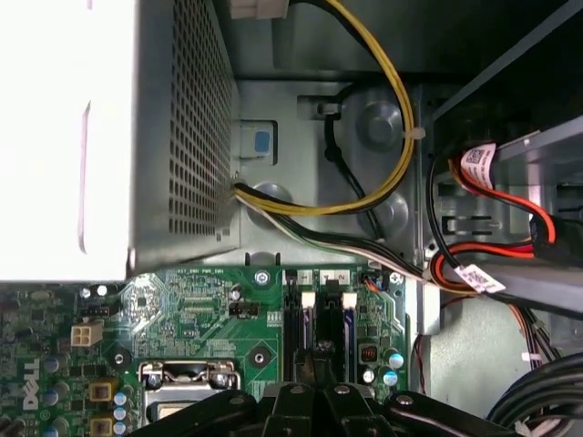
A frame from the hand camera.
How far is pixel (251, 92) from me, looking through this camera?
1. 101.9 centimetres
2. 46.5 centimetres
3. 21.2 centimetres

3

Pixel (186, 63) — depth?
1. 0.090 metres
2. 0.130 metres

1

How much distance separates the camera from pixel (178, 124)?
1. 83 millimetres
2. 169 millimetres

1

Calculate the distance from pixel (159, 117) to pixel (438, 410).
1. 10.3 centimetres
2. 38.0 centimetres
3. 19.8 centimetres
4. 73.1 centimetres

1

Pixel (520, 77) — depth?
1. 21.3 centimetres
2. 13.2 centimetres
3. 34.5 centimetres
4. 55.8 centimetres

2

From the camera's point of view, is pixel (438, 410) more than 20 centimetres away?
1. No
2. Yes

1

